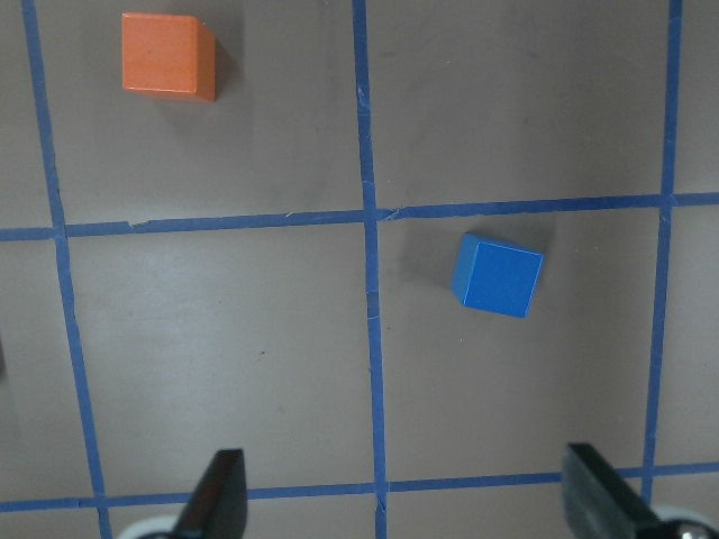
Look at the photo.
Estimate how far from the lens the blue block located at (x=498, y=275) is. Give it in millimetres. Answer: 374
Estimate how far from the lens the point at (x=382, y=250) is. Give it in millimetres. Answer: 418
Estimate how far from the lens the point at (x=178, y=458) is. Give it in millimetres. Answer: 449
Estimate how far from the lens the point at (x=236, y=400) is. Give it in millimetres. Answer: 440
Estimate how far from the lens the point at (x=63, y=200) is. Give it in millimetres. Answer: 406
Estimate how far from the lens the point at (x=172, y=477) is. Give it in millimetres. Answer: 452
